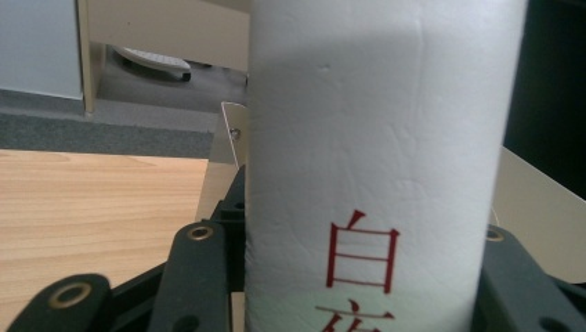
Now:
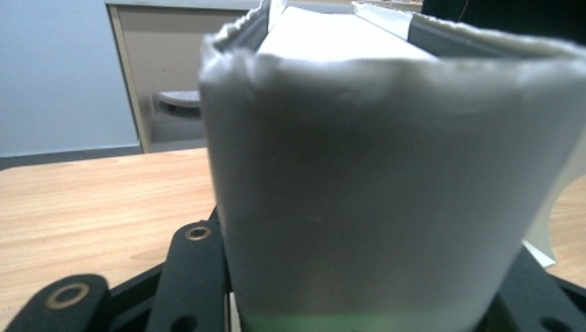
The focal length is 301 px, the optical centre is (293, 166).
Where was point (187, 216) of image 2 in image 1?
[151, 251]
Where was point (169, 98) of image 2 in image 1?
[126, 52]
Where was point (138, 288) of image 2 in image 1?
on the gripper
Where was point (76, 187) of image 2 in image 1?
[10, 191]
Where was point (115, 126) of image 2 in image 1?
[55, 71]
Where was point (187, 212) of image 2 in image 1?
[152, 245]
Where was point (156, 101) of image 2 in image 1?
[110, 52]
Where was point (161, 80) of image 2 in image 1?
[121, 33]
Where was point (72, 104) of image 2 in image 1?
[0, 32]
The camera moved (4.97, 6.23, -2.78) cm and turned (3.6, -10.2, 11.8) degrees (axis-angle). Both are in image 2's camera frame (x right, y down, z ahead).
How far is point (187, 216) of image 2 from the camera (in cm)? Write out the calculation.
Same point in image 1: (151, 251)
Lens distortion: small
Corrected for the turn = (151, 251) rotated by (-3.6, 10.2, -11.8) degrees = (230, 287)
Parallax in y = 287 − 216 = 71 px
Pixels from centre = 287 − 166 = 121 px
Depth = (focal length × move down − pixels from centre × move ahead) / parallax = (301 × 6.23 − 121 × (-2.78)) / 71 = (1875.23 − (-336.38)) / 71 = 2211.61 / 71 = 31.1 cm
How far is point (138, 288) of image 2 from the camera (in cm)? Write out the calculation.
Same point in image 1: it moves with the camera, so can't triangulate
Depth by eye ≈ 7.0 cm
